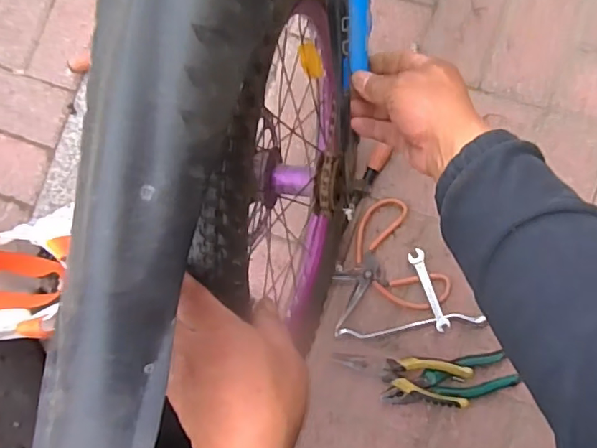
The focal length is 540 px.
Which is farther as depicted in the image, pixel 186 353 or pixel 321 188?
pixel 321 188

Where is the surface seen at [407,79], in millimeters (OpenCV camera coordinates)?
(89, -118, 442)

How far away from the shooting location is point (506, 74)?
0.778m

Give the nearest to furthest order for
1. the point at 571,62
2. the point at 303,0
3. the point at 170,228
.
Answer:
the point at 170,228 < the point at 303,0 < the point at 571,62

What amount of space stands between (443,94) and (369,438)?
52.3 cm

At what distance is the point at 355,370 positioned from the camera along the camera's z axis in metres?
0.765

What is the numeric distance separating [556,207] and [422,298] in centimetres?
43.2

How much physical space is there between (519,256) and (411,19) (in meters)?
0.563

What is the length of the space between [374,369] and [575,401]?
485mm

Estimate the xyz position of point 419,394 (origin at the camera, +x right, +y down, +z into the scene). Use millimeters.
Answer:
(169, 238, 745)

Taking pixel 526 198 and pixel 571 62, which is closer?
pixel 526 198

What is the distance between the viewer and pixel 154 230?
26.9 cm

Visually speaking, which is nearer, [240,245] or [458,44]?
[240,245]

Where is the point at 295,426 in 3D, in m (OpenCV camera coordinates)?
(-0.002, 0.129, 0.339)

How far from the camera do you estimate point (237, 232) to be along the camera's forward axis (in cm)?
37.4

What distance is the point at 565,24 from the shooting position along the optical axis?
777 millimetres

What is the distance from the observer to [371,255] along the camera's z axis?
0.775 meters

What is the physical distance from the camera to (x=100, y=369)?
27.3cm

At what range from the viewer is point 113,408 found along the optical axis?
10.78 inches

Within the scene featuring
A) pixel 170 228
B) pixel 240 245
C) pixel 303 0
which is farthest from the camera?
pixel 303 0

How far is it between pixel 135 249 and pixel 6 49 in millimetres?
781

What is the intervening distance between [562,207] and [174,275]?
0.249 metres

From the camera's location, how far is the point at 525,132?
0.772 meters
